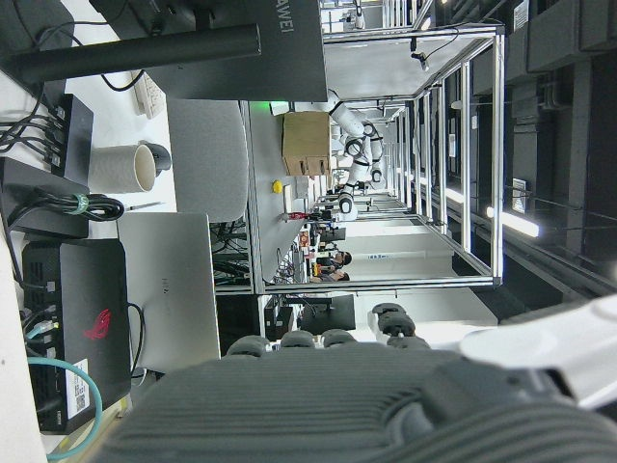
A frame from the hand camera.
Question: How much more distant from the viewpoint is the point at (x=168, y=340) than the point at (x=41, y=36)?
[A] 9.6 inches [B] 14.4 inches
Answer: A

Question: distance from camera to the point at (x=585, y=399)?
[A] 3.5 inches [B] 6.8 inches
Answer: A

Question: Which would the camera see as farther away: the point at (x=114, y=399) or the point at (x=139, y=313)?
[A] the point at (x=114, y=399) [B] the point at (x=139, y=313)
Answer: B

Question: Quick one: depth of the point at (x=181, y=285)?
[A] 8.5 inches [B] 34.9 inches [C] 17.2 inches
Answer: B

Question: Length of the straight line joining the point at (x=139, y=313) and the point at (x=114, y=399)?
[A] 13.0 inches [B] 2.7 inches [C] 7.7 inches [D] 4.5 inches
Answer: C

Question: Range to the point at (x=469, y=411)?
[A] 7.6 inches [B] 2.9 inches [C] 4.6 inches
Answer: B

